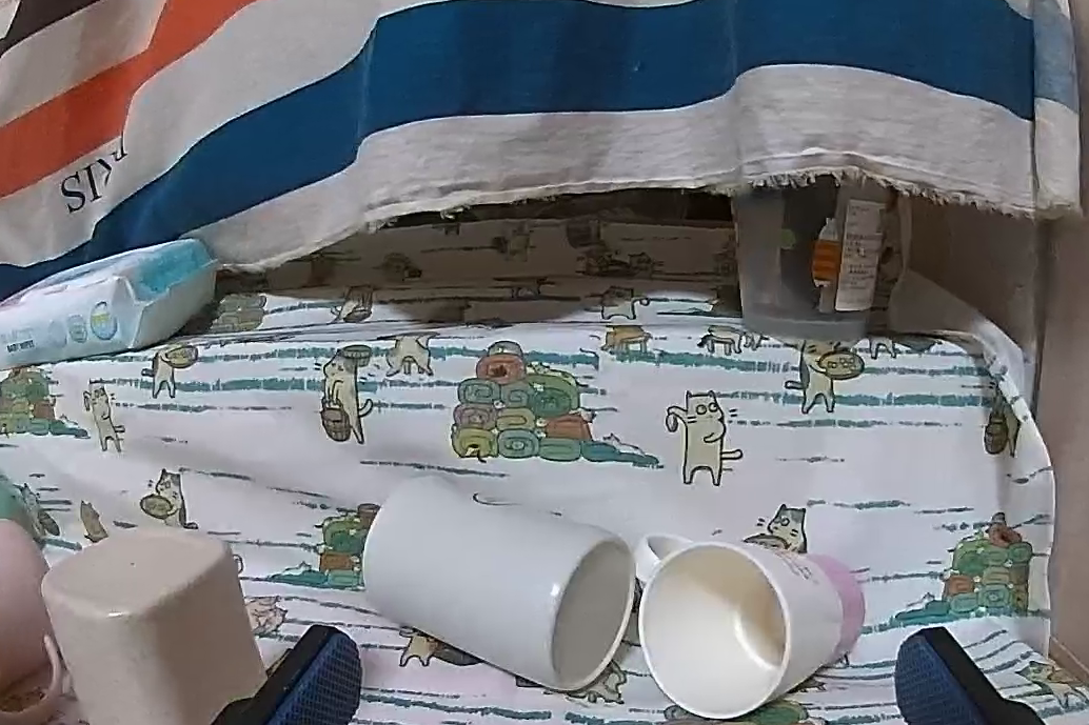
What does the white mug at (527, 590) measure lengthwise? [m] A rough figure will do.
0.13m
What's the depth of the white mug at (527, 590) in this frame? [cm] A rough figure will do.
26cm
